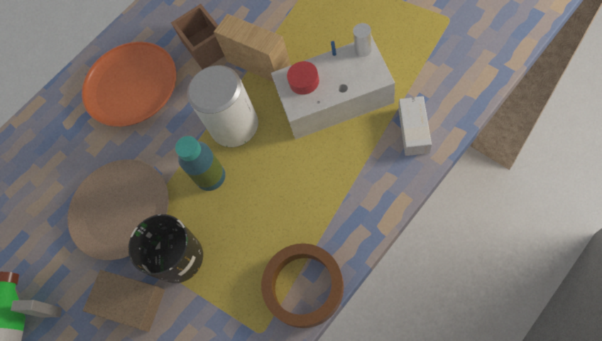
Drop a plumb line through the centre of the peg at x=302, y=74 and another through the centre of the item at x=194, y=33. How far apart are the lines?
Approximately 21 centimetres.
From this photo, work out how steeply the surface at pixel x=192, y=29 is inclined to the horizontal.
Approximately 90°.
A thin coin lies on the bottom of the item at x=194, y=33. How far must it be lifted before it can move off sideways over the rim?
Approximately 4 centimetres.
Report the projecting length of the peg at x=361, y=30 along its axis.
Approximately 4 centimetres.
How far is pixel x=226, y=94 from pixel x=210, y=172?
Approximately 11 centimetres.
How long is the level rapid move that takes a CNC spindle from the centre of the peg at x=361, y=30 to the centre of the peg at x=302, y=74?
Approximately 10 centimetres.
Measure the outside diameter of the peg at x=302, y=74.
Approximately 4 centimetres.
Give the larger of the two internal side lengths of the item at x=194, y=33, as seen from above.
Approximately 6 centimetres.
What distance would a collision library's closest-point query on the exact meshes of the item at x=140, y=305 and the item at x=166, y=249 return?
Approximately 1 centimetre.
